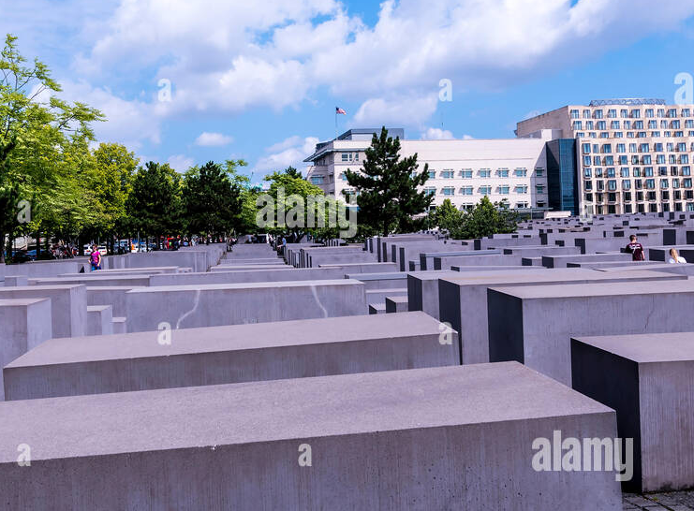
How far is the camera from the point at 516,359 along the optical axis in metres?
8.02

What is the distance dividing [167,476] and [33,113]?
118 feet

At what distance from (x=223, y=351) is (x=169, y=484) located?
292 centimetres

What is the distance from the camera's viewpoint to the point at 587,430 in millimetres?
4143

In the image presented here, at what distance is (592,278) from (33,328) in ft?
23.6

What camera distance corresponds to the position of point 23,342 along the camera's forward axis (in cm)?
885

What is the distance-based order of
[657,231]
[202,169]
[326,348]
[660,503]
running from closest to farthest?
[660,503] → [326,348] → [657,231] → [202,169]

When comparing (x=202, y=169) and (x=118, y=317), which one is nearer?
(x=118, y=317)

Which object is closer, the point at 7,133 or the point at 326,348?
the point at 326,348

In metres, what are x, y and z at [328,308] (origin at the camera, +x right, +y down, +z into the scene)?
(-0.30, 0.82, 11.97)

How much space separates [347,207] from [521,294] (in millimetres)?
61587

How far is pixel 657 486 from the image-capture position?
19.3 feet

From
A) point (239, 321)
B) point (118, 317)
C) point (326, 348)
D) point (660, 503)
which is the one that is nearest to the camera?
point (660, 503)

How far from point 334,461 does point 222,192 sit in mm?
73363

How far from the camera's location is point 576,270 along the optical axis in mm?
12087

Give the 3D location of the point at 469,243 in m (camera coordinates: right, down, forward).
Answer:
(4.83, -0.46, 30.97)

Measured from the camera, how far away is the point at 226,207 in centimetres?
7504

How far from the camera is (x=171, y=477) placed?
378cm

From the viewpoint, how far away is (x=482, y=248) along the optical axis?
92.6 ft

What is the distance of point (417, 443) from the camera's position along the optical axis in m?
3.99

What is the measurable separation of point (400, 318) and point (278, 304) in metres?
3.52

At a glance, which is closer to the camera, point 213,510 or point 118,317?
point 213,510

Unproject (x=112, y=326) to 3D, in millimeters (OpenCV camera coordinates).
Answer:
(-3936, 1189, 12799)
